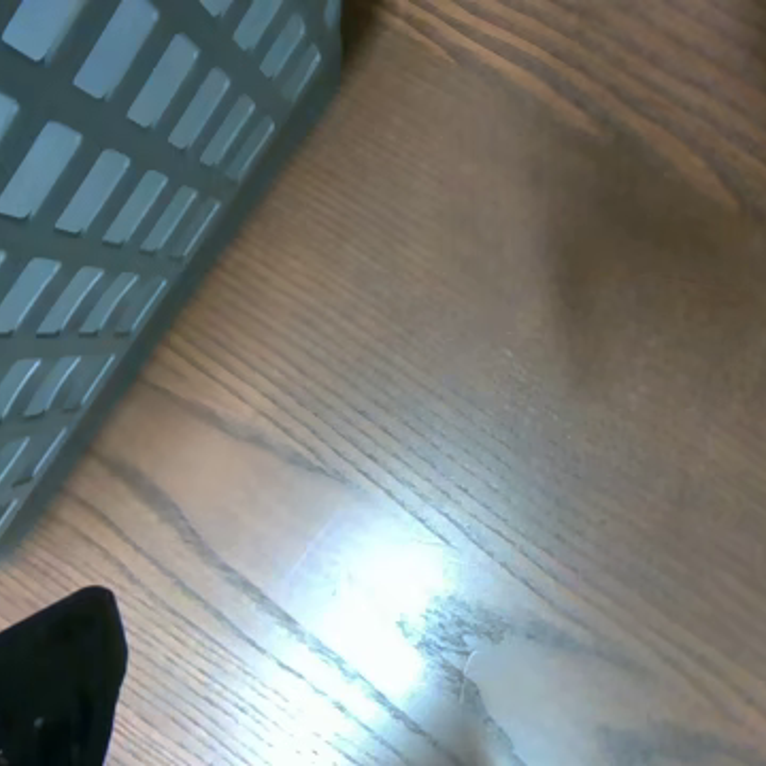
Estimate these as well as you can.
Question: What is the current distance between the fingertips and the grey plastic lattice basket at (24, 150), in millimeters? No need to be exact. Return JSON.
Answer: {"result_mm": 149}

